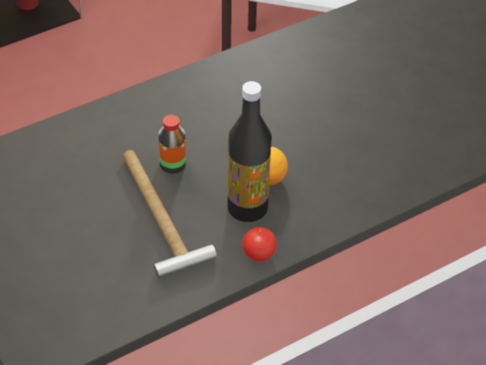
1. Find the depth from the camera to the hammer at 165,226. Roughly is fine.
197 cm.
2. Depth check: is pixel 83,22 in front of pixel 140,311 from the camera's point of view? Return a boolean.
False
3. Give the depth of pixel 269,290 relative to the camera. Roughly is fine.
290 cm.
